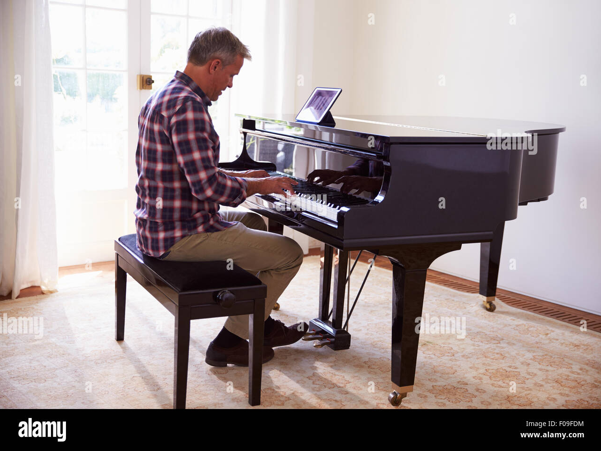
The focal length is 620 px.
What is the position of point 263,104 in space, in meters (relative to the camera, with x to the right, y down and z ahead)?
(-0.28, -0.90, 4.61)

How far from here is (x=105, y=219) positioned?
442 centimetres

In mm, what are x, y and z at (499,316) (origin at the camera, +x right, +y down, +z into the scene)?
(1178, 536, 3669)

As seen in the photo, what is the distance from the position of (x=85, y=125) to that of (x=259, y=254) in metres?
2.24

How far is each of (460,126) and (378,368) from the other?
1.21m

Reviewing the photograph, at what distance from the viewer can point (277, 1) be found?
178 inches

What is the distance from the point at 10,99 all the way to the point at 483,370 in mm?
2953

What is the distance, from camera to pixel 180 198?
2.38 metres

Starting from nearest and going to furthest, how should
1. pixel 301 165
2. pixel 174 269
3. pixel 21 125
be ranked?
pixel 174 269
pixel 301 165
pixel 21 125

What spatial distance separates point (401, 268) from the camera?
7.73ft

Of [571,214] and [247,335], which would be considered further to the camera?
[571,214]

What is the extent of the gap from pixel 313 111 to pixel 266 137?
0.43 meters

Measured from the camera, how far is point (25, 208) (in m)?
3.64

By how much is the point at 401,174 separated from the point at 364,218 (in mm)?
214

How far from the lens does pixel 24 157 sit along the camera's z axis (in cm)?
361

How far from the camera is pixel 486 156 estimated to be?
2.38 metres

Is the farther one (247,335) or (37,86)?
(37,86)

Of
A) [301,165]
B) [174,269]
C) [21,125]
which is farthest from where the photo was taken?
[21,125]

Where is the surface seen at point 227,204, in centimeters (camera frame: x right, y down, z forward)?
(-28, -8, 239)

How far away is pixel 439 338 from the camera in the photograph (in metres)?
3.26

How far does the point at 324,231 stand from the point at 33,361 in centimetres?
147

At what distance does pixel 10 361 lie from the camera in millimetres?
2771
